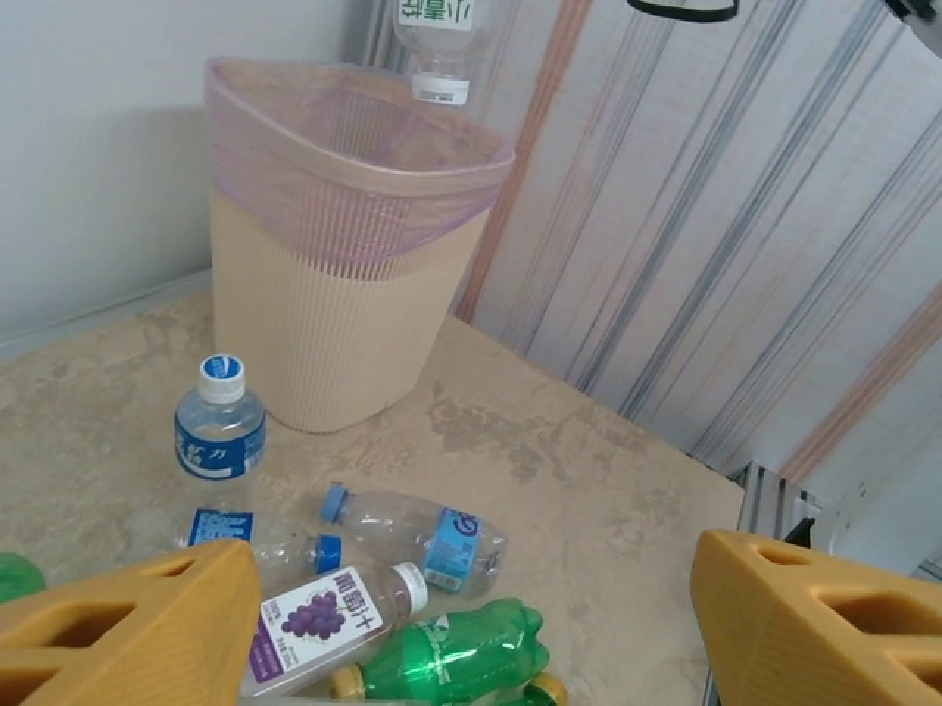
Projected onto the approach axis, the distance from the fingertips to the green bottle at column 457, row 658 comes to 8 in.
To aim the arm at the green bottle at column 457, row 658, jog it 0 in left and 12 in down.
From the hand's current position, the blue-capped bottle at column 221, row 415 is to the left.
From where the picture was taken, the blue-capped bottle at column 221, row 415 is about 16 in away.
To line up with the bin at column 355, row 190, the gripper must shift left.
